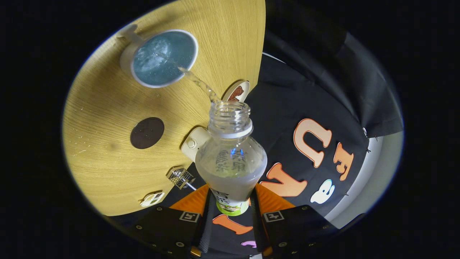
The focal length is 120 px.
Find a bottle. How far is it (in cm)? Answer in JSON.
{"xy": [230, 159], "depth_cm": 8.1}
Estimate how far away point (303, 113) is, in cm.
69.7
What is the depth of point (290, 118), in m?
0.69
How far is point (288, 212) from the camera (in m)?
0.07
